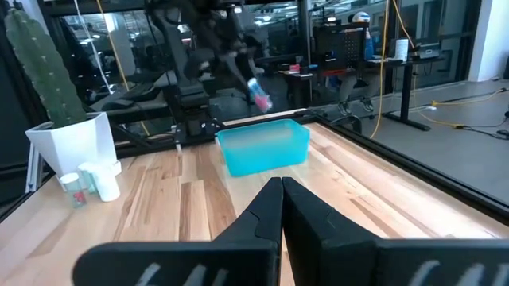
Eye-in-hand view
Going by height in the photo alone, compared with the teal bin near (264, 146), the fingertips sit lower.
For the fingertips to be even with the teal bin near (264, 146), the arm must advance 0.375 meters.
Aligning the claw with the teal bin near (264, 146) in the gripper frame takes 0.002 meters to the left and 0.128 meters down.
